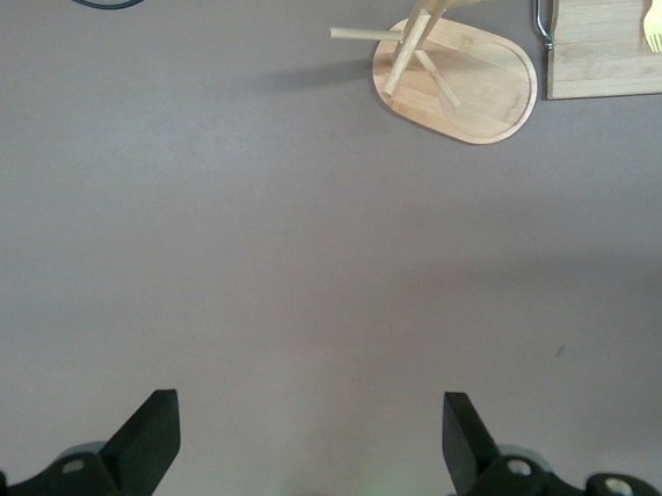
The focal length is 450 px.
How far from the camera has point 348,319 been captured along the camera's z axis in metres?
0.657

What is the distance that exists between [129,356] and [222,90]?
1.357ft

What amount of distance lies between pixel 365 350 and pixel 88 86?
533 millimetres

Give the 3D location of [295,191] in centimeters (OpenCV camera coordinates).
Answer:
(-5.0, -7.8, 62.5)

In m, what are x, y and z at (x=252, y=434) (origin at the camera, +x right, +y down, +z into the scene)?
(-0.123, 0.290, 0.699)

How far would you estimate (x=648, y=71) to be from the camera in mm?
563

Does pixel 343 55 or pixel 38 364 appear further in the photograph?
pixel 38 364

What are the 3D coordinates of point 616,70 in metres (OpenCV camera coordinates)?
(0.365, -0.228, 0.564)

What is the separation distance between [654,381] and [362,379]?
0.439 m

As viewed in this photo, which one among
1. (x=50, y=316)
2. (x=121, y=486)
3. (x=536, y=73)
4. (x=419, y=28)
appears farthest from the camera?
(x=50, y=316)

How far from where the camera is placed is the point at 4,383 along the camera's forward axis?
695 mm

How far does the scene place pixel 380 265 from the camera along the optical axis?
641 mm

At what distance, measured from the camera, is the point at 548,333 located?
2.137 feet

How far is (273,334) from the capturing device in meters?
0.665

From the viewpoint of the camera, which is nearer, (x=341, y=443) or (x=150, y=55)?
(x=150, y=55)

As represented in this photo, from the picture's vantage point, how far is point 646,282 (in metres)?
0.632

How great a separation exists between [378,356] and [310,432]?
16.5 centimetres

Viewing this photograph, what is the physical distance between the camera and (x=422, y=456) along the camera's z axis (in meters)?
0.696

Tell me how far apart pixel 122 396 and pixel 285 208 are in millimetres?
391

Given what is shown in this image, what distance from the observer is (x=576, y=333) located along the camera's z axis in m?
0.650

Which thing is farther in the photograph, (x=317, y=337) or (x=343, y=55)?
(x=317, y=337)

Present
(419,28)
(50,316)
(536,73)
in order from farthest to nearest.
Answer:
1. (50,316)
2. (536,73)
3. (419,28)

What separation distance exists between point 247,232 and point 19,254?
33.7 centimetres
